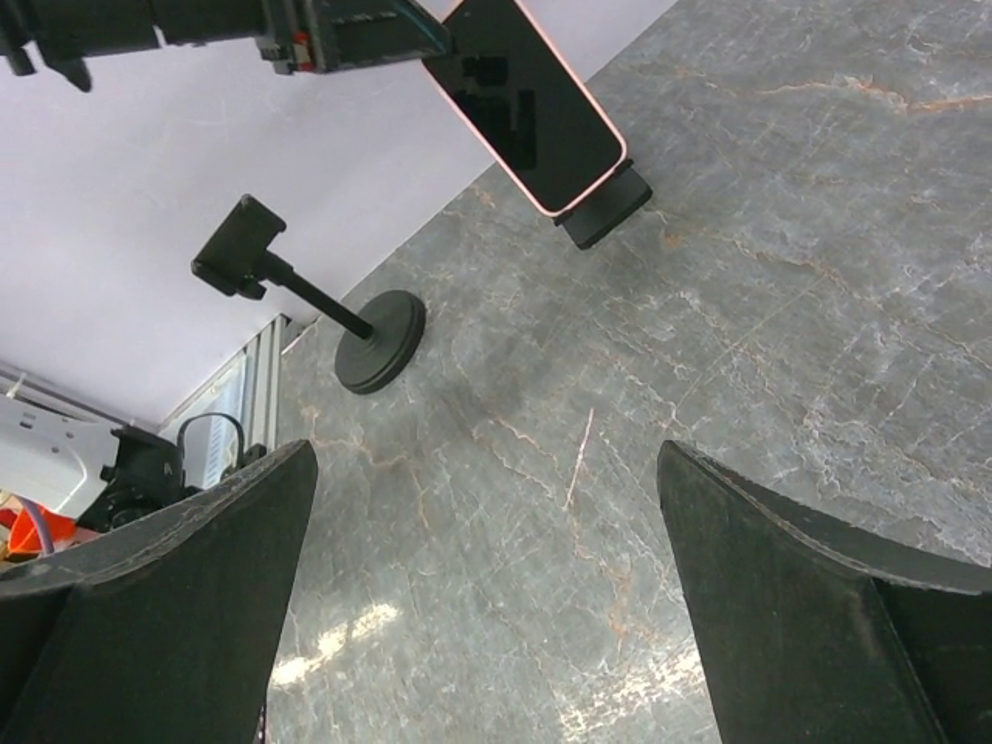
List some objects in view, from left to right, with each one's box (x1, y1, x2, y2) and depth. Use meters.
black phone stand: [191, 195, 426, 395]; 0.573 m
smartphone: [423, 0, 628, 217]; 0.403 m
black phone stand: [553, 160, 653, 250]; 0.469 m

